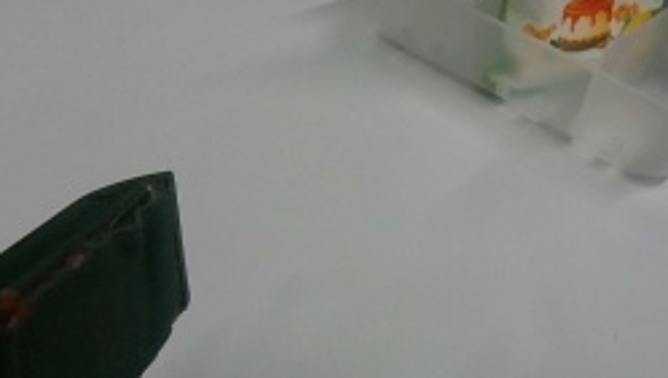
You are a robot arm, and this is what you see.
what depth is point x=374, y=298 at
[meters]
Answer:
0.233 meters.
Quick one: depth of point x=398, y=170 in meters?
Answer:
0.294 meters.
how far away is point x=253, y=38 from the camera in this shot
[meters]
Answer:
0.382 meters.
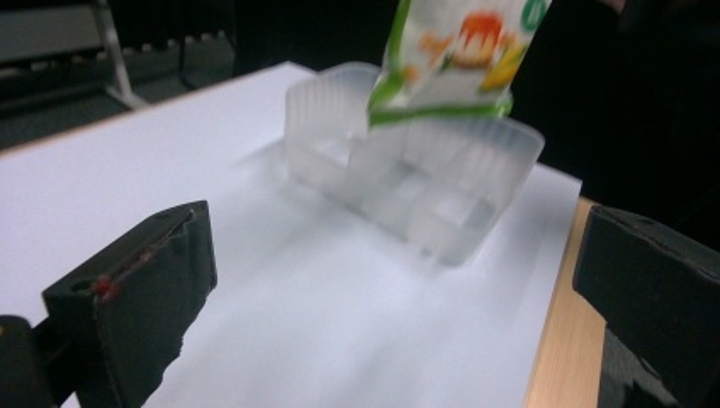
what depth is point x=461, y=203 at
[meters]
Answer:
0.409 meters.
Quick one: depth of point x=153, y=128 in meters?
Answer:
0.436 meters.
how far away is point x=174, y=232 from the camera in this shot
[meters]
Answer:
0.069 meters.
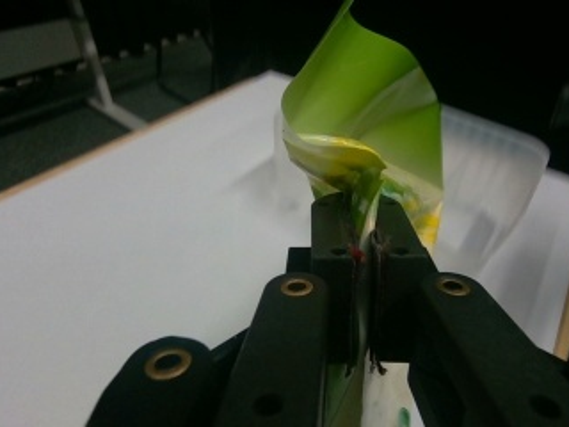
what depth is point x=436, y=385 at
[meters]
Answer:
0.068 meters.
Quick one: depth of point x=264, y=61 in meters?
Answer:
1.451 meters.
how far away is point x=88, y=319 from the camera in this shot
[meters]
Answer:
0.313 meters.
